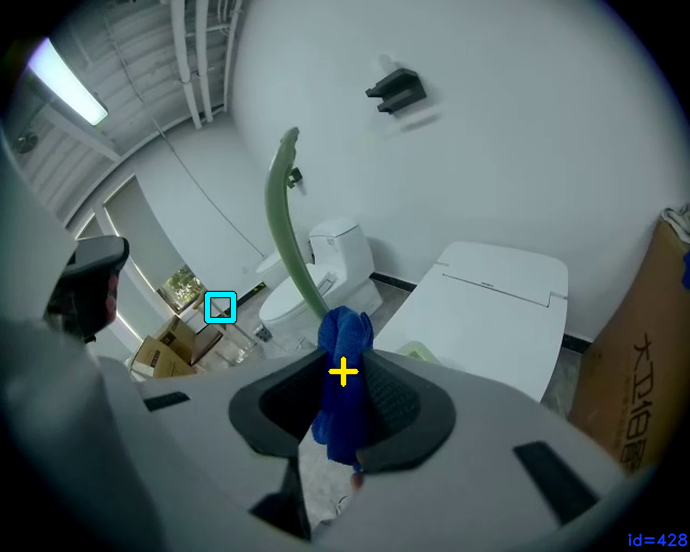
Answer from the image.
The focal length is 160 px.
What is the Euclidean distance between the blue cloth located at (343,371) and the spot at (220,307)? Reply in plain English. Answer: Measured point to point, the blue cloth located at (343,371) and the spot at (220,307) are 2.69 m apart.
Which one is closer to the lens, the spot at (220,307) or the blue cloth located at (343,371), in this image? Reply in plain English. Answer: Weighing the spot at (220,307) against the blue cloth located at (343,371) for camera distance, the nearer is the blue cloth located at (343,371).
